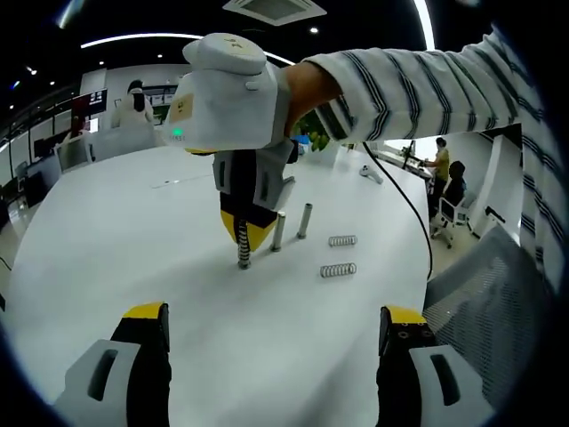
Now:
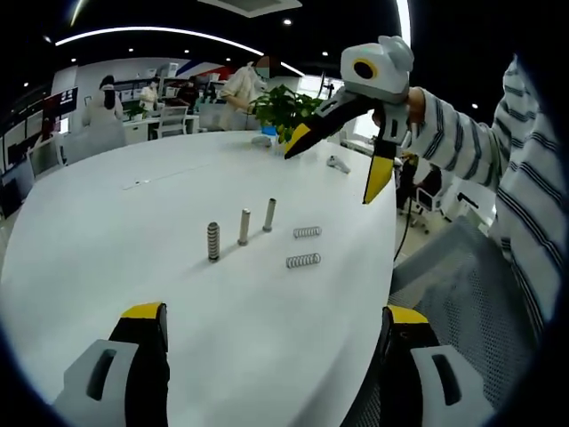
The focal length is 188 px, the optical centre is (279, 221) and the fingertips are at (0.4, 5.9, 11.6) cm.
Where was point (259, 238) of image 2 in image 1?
[292, 245]
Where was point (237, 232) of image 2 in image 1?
[271, 237]
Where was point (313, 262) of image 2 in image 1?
[349, 272]
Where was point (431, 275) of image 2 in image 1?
[465, 290]
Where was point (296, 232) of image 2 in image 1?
[331, 240]
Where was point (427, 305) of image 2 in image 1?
[460, 321]
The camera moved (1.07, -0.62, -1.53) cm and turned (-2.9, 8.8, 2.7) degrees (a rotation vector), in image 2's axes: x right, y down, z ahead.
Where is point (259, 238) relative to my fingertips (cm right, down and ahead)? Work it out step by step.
Match in image 1: (292, 245)
Lens distortion: small
Corrected for the turn = (292, 245) rotated by (2.9, -8.8, -2.7) degrees = (264, 235)
Disparity in x = 264 - 259 = 5 px, too small to triangulate
Estimated depth: about 30.4 cm
Right of the camera: about -3.4 cm
Down from the camera: about 2.8 cm
From the fingertips = (right, down, depth) - fingertips = (-3.4, 2.8, 30.4) - (0.4, 5.9, 11.6) = (-3.8, -3.1, 18.8) cm
Would the fingertips close on that exact spot? no
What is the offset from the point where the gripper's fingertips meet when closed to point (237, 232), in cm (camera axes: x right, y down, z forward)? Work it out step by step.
Match in image 1: (271, 237)
Lens distortion: small
Corrected for the turn = (271, 237) rotated by (2.9, -8.8, -2.7) degrees = (242, 229)
Disparity in x = 242 - 237 = 5 px, too small to triangulate
Estimated depth: about 30.5 cm
Right of the camera = (x - centre x) * depth / focal length = (237 - 279) * 30.5 / 188 = -6.8 cm
Down from the camera = (y - centre y) * depth / focal length = (232 - 221) * 30.5 / 188 = 1.8 cm
From the fingertips = (right, down, depth) - fingertips = (-6.8, 1.8, 30.5) - (0.4, 5.9, 11.6) = (-7.2, -4.1, 18.9) cm
Would the fingertips close on that exact spot? no
